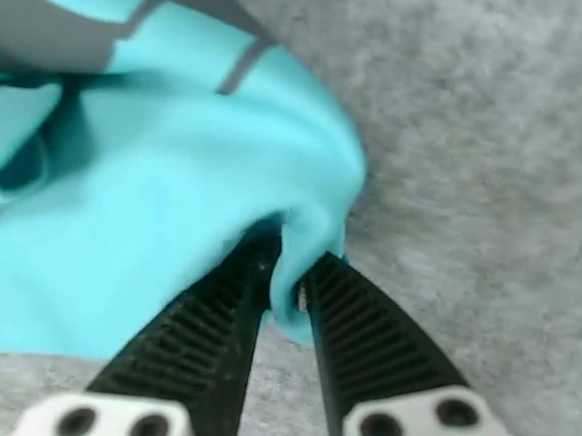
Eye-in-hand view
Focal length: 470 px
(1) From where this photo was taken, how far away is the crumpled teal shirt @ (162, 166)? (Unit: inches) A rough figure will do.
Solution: ~5 inches
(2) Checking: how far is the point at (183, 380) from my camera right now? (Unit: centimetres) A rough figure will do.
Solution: ~9 centimetres
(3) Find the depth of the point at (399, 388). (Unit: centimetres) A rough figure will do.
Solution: ~9 centimetres
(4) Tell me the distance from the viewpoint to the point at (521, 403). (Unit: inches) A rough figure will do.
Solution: ~7 inches
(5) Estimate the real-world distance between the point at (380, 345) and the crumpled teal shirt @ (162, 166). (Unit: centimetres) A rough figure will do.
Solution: ~7 centimetres
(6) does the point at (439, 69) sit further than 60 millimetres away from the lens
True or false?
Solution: true
